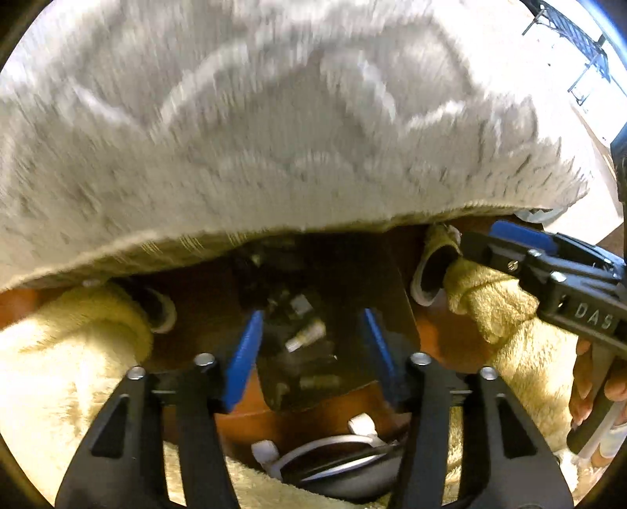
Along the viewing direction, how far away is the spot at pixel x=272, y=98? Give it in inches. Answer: 2.2 in
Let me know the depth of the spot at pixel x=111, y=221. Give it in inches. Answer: 2.8 in
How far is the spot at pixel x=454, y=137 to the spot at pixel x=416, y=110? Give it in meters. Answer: 0.030 m
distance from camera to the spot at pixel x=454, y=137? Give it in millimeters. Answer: 86 mm
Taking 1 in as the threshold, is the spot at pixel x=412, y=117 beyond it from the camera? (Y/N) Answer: Y
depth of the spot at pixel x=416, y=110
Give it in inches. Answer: 2.8 in
